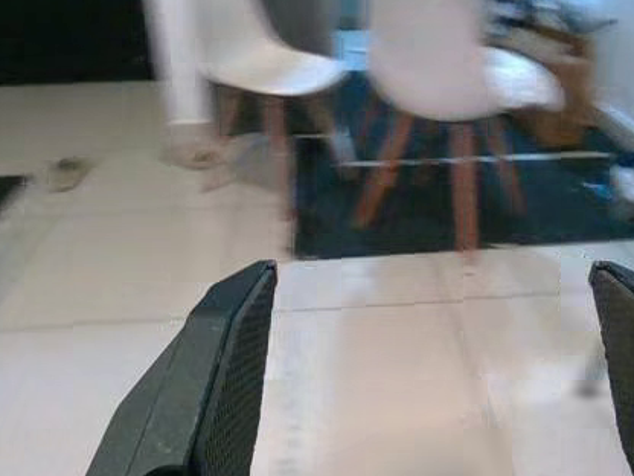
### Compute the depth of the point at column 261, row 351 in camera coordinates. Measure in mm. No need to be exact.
~108 mm

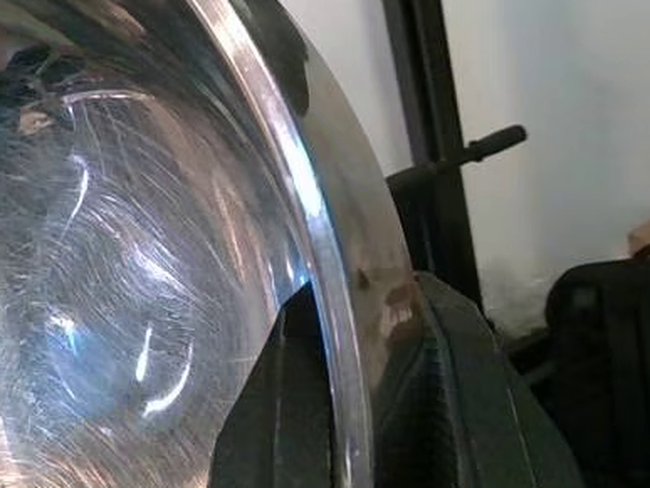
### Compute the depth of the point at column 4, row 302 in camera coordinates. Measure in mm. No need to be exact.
~145 mm

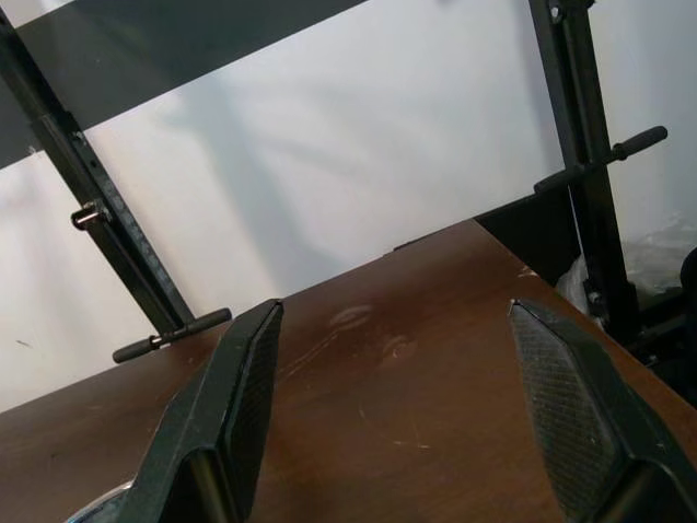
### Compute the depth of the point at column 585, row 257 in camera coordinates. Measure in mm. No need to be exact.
~864 mm

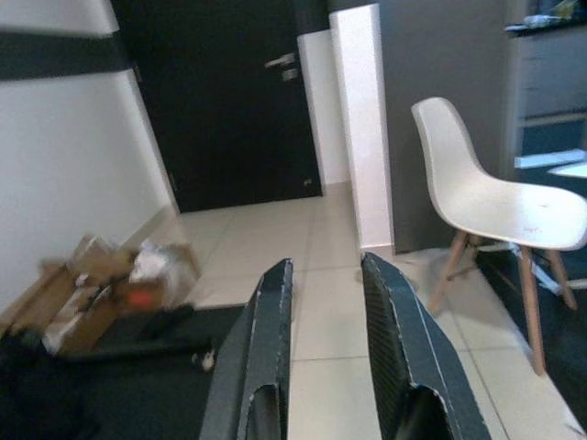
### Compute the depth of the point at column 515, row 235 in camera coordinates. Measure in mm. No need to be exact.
~857 mm

